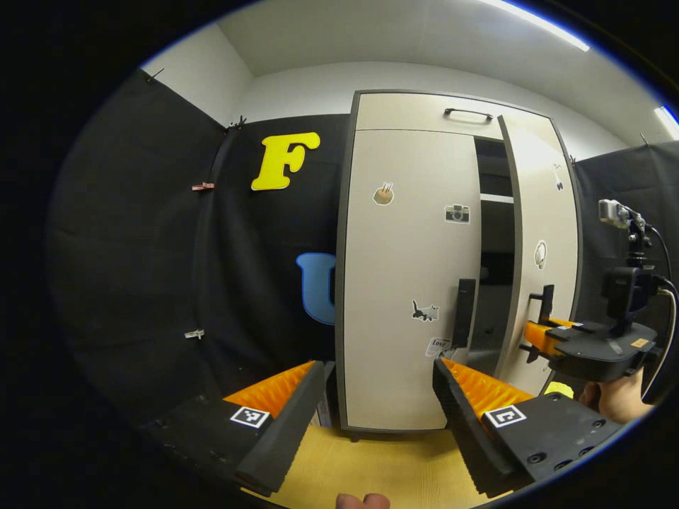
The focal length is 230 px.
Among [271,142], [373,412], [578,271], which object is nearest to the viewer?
[578,271]

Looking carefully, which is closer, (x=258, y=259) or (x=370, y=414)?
(x=370, y=414)

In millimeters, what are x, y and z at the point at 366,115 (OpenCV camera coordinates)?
(43, -357, 428)

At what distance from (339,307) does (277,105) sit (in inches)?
44.57

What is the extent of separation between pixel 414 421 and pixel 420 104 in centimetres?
88.5

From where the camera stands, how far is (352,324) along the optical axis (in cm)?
42.6

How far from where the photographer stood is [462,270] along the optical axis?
378 mm

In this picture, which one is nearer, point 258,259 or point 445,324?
point 445,324

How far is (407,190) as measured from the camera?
1.324ft

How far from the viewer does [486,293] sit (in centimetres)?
64.0

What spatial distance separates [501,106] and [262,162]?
904 millimetres

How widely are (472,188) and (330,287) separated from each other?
2.073ft

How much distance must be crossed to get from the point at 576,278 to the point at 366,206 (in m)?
0.51

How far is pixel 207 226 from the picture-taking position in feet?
2.74

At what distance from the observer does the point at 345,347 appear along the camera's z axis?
0.43 metres

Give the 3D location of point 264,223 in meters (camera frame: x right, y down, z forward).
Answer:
(-0.306, -0.142, 0.889)

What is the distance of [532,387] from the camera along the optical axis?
0.975 feet

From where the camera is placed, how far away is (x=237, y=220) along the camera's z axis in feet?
2.86

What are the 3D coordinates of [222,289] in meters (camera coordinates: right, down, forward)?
(-0.511, 0.162, 0.883)

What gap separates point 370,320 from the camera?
418 mm

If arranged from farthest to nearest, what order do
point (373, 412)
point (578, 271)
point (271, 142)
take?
1. point (271, 142)
2. point (373, 412)
3. point (578, 271)

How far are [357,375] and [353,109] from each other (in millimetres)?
679

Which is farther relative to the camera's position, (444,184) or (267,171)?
(267,171)
